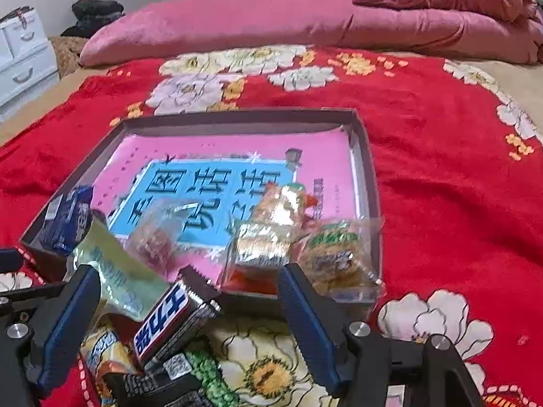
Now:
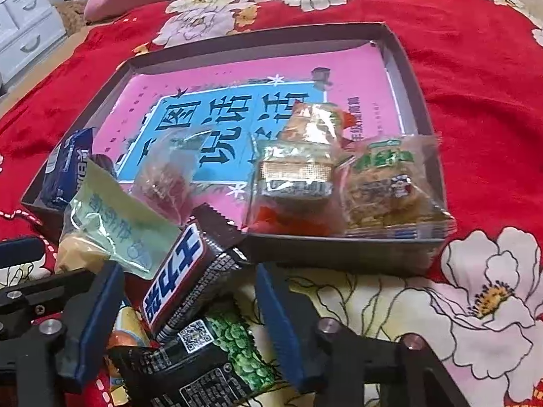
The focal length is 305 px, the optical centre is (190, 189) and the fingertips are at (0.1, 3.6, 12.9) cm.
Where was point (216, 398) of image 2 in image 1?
out of view
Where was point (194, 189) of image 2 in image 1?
[177, 249]
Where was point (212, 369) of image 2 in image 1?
[190, 392]
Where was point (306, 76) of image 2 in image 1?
[280, 156]
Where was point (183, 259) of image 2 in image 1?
[171, 307]
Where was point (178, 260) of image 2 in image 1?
[167, 308]
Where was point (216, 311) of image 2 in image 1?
[193, 348]
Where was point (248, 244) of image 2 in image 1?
[222, 298]
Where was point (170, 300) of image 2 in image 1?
[158, 337]
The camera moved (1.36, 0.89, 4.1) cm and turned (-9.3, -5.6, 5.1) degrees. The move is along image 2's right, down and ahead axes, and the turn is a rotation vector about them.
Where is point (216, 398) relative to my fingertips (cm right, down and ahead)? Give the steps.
Match in image 1: out of view, so can't triangulate
Depth ≈ 11.1 cm
Right of the camera ≈ 1.1 cm
Down from the camera ≈ 9.2 cm
From the fingertips = (right, down, depth) - fingertips = (1.1, 9.2, 11.1) - (0.1, 3.6, 12.9) = (1.0, 5.6, -1.8) cm
Between the fingers? no
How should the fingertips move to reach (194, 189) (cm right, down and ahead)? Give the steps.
Match in image 1: (177, 249)
Lens distortion: small
Without the rotation = (177, 249) rotated by (9.3, 5.6, -5.1) degrees = (210, 198)
Parallax in x = 210 - 194 = 16 px
Pixels from centre = 210 - 190 = 20 px
Depth = (focal length · move right - pixels from centre · move ahead) / parallax = (305 · 1.36 - 20 · 4.1) / 16 = (414.8 - 82) / 16 = 332.8 / 16 = 20.8 cm
Right of the camera = (x - centre x) · depth / focal length = (194 - 190) · 20.8 / 305 = 0.3 cm
Down from the camera = (y - centre y) · depth / focal length = (189 - 189) · 20.8 / 305 = 0.0 cm
From the fingertips = (right, down, depth) - fingertips = (0.3, 0.0, 20.8) - (0.1, 3.6, 12.9) = (0.2, -3.6, 7.9) cm
Between the fingers? no
